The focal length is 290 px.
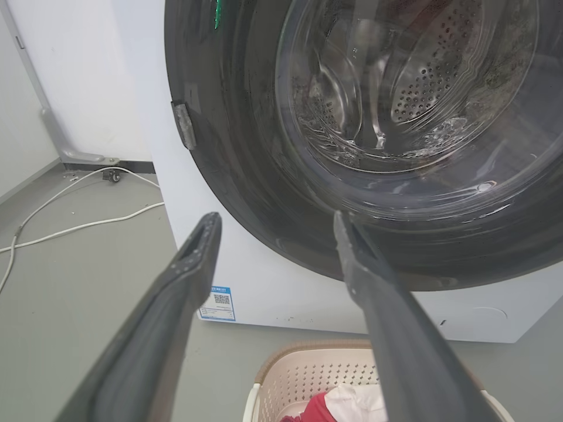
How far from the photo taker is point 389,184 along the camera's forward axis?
0.38 metres

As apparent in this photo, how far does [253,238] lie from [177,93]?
227 millimetres

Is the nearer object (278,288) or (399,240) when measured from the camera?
(399,240)

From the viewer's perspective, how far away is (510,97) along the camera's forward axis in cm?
30.5

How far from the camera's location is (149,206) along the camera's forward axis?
95.7 centimetres

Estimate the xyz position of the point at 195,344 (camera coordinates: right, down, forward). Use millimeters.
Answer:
(-166, 260, 567)

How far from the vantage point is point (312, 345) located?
1.382ft

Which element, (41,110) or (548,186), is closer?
(548,186)

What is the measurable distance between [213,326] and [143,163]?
26.78 inches

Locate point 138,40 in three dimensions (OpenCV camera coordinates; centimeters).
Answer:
(-14.0, -16.7, 27.5)

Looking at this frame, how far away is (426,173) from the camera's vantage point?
378 millimetres

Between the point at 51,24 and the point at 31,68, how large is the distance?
183 mm

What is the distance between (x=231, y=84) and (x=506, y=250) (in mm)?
373

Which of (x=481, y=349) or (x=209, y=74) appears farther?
(x=481, y=349)

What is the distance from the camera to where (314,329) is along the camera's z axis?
0.60 m

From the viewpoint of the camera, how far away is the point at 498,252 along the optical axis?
1.145ft

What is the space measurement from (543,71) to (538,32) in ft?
0.13

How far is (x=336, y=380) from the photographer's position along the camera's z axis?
458mm

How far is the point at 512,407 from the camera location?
475 mm

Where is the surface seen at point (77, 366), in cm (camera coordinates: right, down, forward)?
(-38.7, 29.5, 54.5)

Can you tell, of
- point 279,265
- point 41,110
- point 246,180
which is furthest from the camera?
point 41,110

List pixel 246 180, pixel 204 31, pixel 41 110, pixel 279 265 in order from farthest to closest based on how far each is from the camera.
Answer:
pixel 41 110 → pixel 279 265 → pixel 246 180 → pixel 204 31

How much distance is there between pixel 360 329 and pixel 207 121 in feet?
1.60
